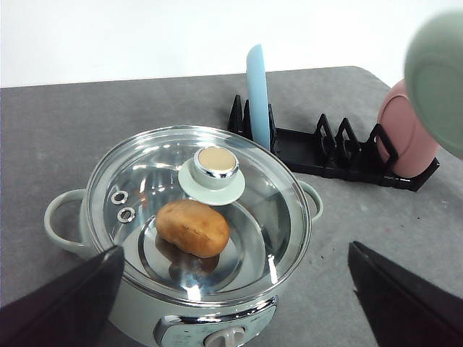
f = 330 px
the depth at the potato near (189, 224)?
Maybe 38.3 centimetres.
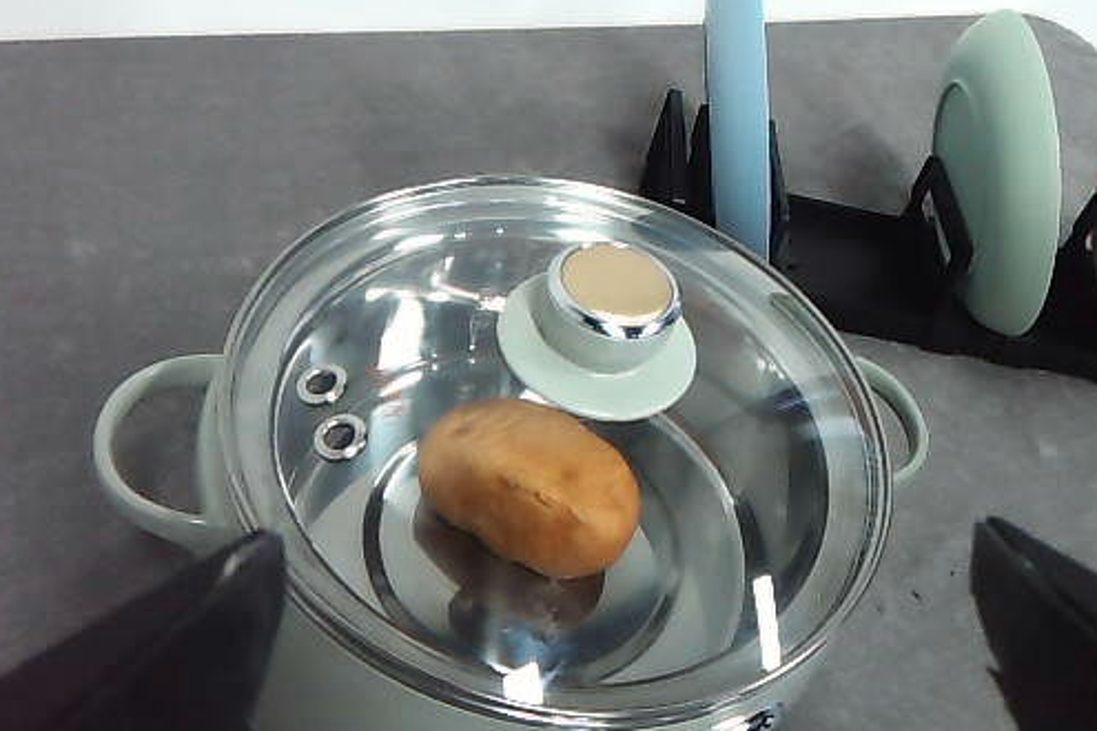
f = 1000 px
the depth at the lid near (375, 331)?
Maybe 40.1 centimetres.
